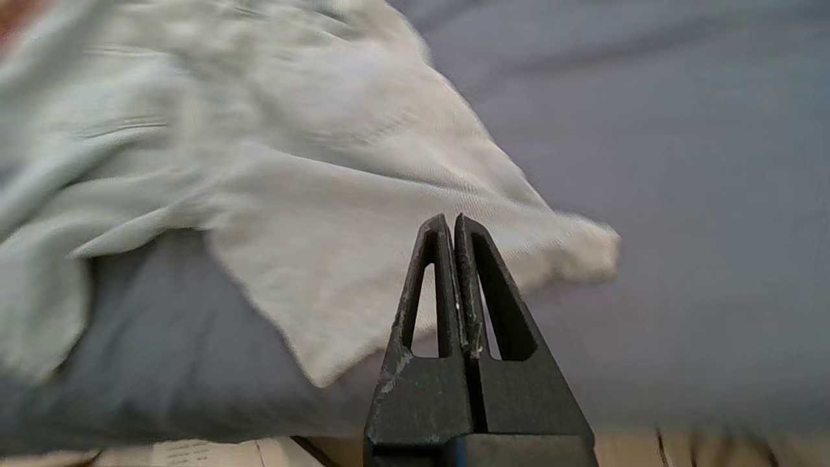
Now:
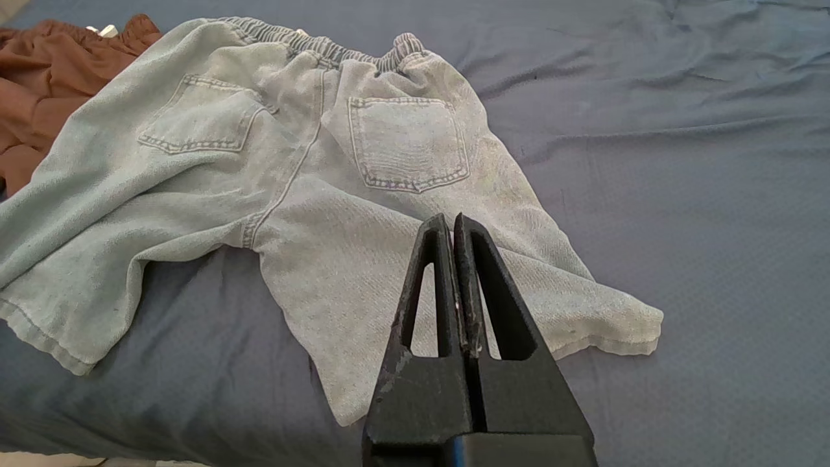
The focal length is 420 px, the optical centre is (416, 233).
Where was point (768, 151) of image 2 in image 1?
[713, 55]
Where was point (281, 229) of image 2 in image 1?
[227, 203]
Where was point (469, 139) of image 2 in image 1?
[412, 81]
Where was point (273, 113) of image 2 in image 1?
[197, 76]
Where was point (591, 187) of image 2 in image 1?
[542, 115]
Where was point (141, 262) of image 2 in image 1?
[84, 258]
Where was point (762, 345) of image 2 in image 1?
[713, 250]
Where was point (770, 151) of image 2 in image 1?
[716, 54]
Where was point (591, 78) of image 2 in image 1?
out of view
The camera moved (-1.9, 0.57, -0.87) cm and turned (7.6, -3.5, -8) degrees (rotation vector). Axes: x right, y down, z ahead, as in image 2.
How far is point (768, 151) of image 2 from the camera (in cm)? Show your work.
Same point in image 1: (713, 55)
Lens distortion: small
With the camera's turn undone = (713, 55) rotated by (-7.6, 3.5, 8) degrees = (759, 155)
Shift in x = 759 - 768 = -9 px, too small to triangulate
Depth ≈ 52.5 cm
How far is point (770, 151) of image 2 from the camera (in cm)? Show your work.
Same point in image 1: (716, 54)
Lens distortion: small
With the camera's turn undone = (716, 54) rotated by (-7.6, 3.5, 8) degrees = (762, 154)
Shift in x = 762 - 770 = -8 px, too small to triangulate
Depth ≈ 52.4 cm
